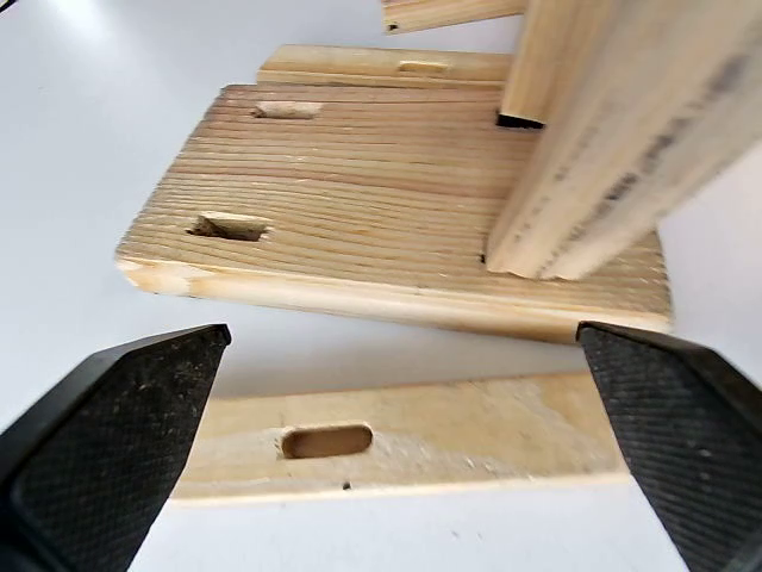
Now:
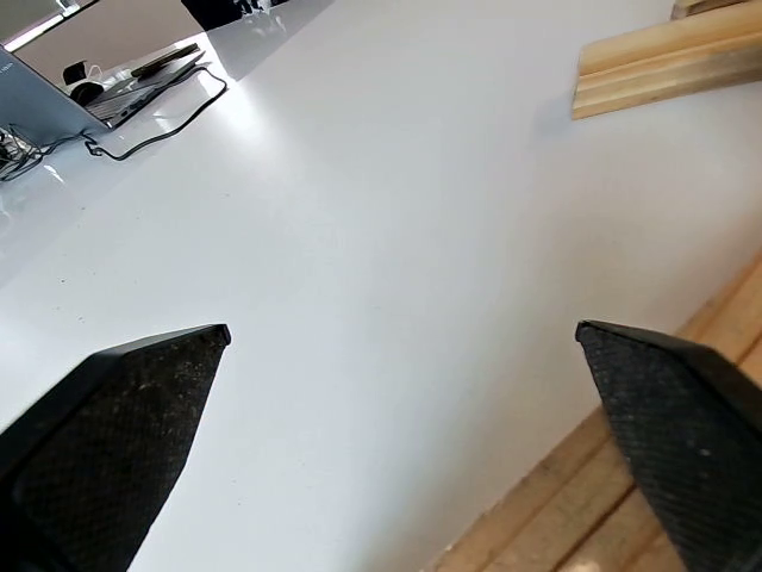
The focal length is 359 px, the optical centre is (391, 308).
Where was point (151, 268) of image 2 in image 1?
out of view
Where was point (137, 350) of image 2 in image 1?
on the gripper
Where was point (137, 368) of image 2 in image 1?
on the gripper
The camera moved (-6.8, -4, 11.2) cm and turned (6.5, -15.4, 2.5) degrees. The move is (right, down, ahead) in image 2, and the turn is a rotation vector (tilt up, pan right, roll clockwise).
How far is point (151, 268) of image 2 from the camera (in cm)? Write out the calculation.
Match in image 1: out of view, so can't triangulate
Depth: about 26.2 cm
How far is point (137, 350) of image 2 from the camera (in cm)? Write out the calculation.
Match in image 1: it moves with the camera, so can't triangulate
Depth: about 6.8 cm
